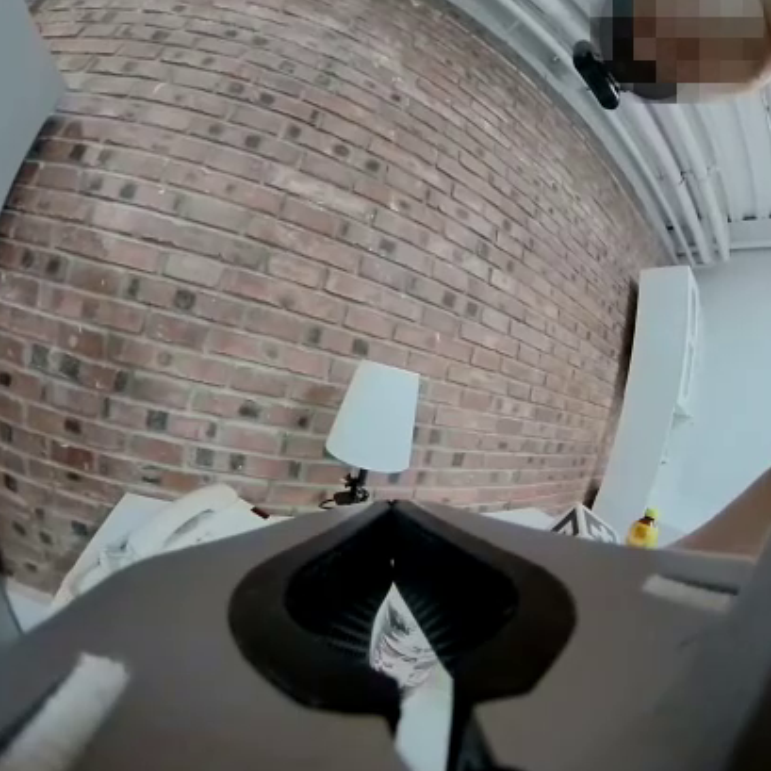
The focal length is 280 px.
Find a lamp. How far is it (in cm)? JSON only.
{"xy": [374, 425], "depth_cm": 46.3}
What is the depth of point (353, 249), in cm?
59.0
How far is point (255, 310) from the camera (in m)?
0.514
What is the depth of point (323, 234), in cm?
55.7
